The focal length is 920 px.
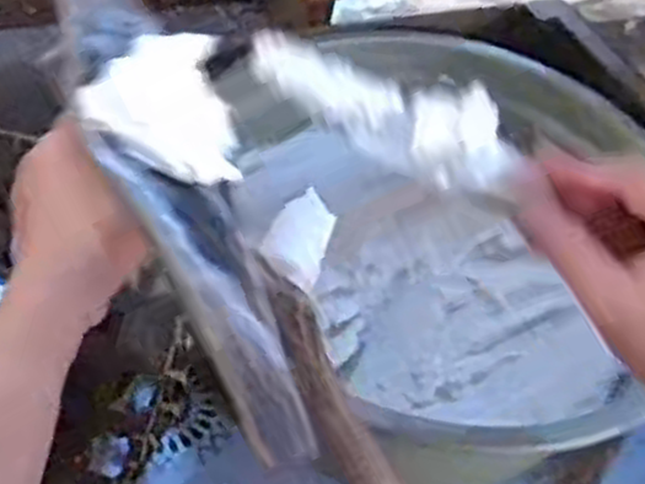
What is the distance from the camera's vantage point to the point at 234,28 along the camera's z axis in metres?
0.98

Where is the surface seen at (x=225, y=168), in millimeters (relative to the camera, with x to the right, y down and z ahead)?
(-39, -29, 365)

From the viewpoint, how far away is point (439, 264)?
829 millimetres

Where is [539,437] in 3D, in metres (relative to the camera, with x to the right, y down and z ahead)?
(0.137, 0.129, 0.653)

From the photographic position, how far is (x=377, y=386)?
2.614 ft

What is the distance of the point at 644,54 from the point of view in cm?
110.7

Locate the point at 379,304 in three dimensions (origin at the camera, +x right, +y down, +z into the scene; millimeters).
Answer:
(44, 54, 830)

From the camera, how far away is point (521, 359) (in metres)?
0.80

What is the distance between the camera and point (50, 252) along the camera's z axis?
14.64 inches

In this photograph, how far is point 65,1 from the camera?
39.2 cm

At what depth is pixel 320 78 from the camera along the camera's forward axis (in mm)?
386

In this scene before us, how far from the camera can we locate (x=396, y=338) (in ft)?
2.68
